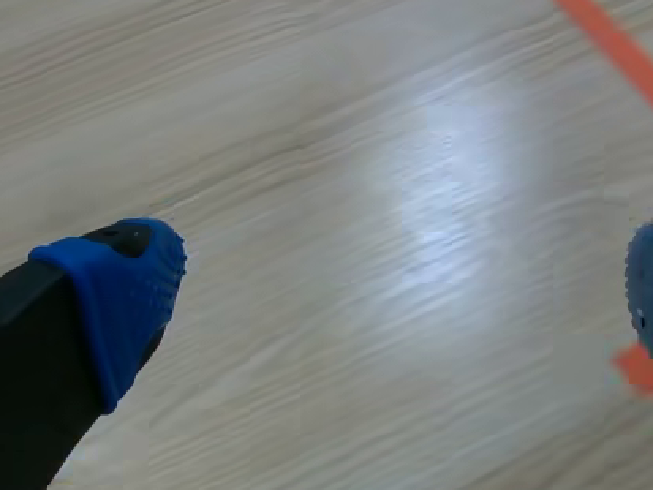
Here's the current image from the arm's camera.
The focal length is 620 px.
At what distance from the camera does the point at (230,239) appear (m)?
0.302 m
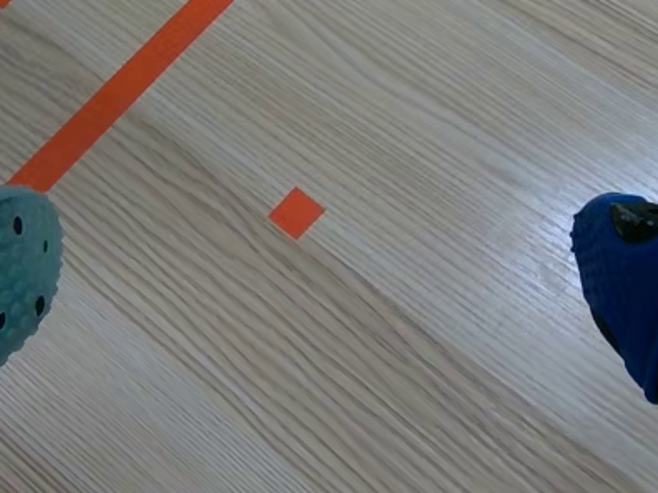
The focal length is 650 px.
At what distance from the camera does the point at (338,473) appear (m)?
0.282 m
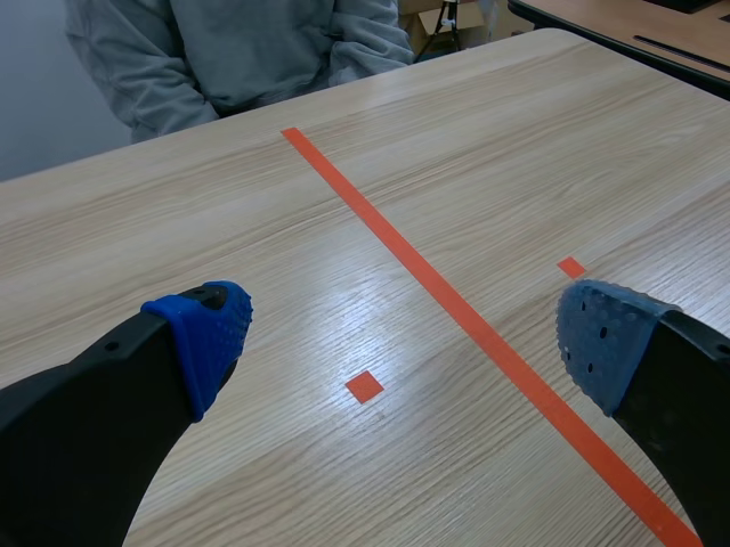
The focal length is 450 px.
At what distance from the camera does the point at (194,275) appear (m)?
0.380 m
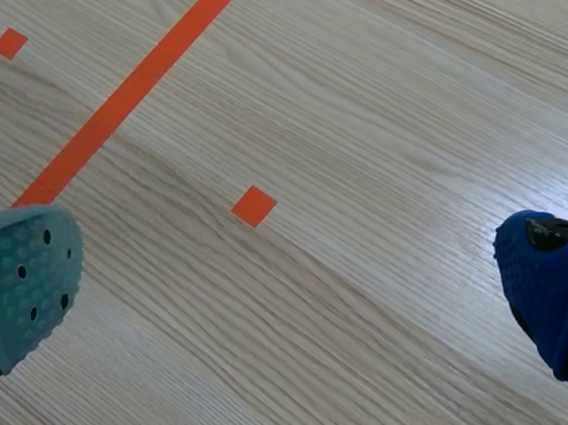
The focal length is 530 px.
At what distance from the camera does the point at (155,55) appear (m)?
0.354 m
